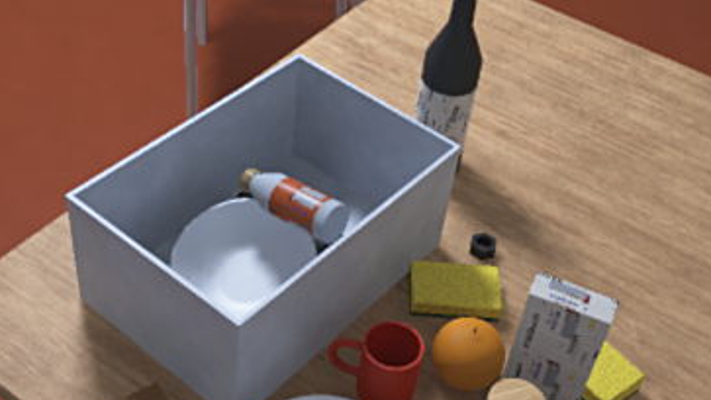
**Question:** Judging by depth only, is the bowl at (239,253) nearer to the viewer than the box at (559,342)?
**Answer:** No.

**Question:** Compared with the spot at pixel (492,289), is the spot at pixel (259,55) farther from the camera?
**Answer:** Yes.

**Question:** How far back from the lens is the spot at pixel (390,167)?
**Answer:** 1.29 meters.

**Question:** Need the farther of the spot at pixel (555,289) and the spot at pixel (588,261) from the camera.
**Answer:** The spot at pixel (588,261), I'd say.

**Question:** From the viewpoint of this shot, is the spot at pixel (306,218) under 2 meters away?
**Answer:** Yes.

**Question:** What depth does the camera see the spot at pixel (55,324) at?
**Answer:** The camera is 1.16 meters from the spot at pixel (55,324).

